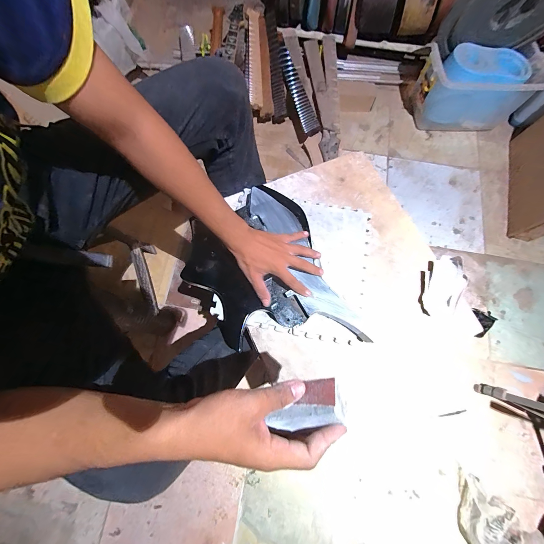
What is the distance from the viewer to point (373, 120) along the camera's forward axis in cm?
118.1

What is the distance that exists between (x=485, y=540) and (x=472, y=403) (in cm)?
34.8

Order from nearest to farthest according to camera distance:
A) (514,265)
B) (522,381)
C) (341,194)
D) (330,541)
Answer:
(341,194) → (330,541) → (522,381) → (514,265)

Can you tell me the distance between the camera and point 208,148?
47.9 centimetres

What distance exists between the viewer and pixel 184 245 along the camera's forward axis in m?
1.020

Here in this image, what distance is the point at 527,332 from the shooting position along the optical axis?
0.939 metres

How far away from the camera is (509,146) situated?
1120 millimetres

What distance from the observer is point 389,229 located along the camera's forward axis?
0.599 m

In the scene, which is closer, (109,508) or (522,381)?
(109,508)

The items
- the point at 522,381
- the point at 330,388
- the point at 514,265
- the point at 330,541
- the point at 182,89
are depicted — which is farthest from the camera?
the point at 514,265

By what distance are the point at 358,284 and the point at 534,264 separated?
928mm

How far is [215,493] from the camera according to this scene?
774mm

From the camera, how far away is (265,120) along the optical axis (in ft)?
3.707

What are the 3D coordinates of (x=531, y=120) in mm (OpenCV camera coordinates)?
(1106, -646, 1100)

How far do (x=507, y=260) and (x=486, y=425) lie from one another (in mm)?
608

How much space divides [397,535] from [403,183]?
4.031 feet

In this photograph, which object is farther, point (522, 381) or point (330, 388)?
point (522, 381)

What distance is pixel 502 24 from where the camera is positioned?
0.926 meters

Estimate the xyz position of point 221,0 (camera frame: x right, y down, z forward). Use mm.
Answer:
(-277, -1477, 1407)

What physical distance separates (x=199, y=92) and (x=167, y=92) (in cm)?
4.8

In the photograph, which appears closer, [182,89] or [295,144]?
[182,89]

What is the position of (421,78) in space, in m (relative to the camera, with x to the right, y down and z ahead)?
(0.674, -0.876, 1.168)

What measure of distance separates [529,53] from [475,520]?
1.650 meters
